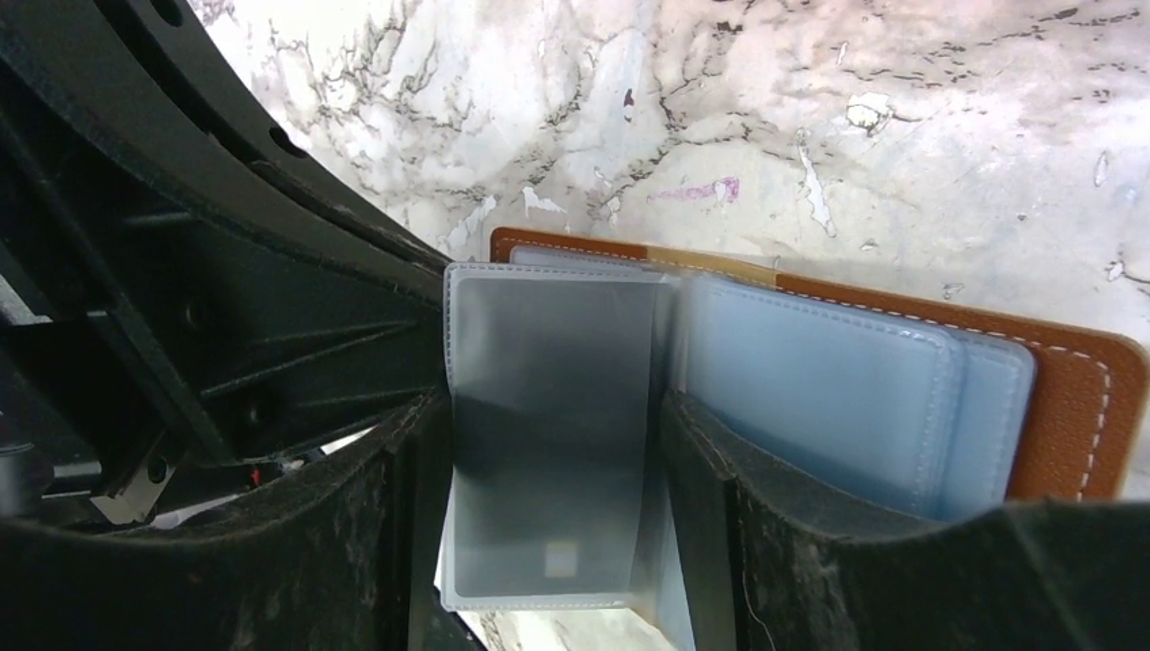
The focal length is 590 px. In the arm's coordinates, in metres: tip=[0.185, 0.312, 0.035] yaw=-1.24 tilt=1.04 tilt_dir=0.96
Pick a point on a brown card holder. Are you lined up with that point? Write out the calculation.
Brown card holder: at (1088, 400)
Going straight down, the gripper lands at: (558, 403)
Gap right in the picture ≈ 0.101 m
Gap up in the picture ≈ 0.013 m
Picture right, in the arm's axes = (cos(yaw), sin(yaw)) = (cos(-1.24), sin(-1.24)) = (0.325, -0.946)
Picture up, in the arm's axes = (-sin(yaw), cos(yaw)) = (0.946, 0.325)
Move = gap right · picture right + gap up · picture up = 0.101 · (0.325, -0.946) + 0.013 · (0.946, 0.325) = (0.045, -0.091) m
Goal = tip + move = (0.185, 0.312) + (0.045, -0.091) = (0.230, 0.221) m
Length of the move = √(0.045² + (-0.091)²) = 0.102 m
Lined up (within 0.02 m)? 0.102 ≥ 0.02, so no
